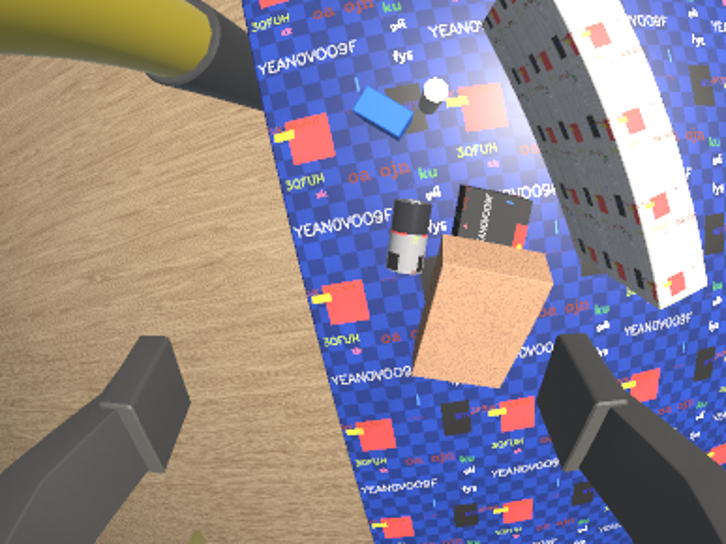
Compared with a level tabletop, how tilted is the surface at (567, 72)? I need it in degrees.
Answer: 90°
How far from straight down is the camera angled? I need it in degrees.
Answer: 16°
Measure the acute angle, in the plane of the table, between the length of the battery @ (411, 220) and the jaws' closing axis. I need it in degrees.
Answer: 83°
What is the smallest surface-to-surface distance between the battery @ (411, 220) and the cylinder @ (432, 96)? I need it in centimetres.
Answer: 8 cm
